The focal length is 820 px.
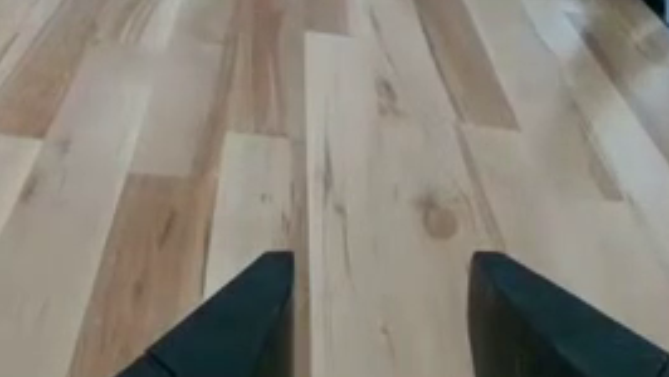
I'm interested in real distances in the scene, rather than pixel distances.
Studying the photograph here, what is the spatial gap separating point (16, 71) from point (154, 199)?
14.0 centimetres

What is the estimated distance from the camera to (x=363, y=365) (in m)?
0.321

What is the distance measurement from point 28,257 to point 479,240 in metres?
0.208

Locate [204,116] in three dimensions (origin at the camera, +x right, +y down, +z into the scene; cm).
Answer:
(-7.2, -4.0, 45.1)

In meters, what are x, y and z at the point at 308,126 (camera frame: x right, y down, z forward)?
(-0.015, -0.035, 0.462)

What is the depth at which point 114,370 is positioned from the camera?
0.975 feet

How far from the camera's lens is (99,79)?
1.523 ft

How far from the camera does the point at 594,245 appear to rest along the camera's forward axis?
41.6cm

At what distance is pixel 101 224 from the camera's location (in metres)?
0.361

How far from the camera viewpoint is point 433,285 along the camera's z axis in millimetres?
367

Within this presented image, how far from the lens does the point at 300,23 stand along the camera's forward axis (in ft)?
1.893

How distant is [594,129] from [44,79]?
33.8 cm

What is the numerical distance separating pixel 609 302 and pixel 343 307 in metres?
0.127

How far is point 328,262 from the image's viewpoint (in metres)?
0.367

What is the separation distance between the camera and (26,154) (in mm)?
393

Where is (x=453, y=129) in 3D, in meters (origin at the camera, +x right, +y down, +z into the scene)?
(0.071, -0.036, 0.489)

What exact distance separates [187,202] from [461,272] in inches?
5.21
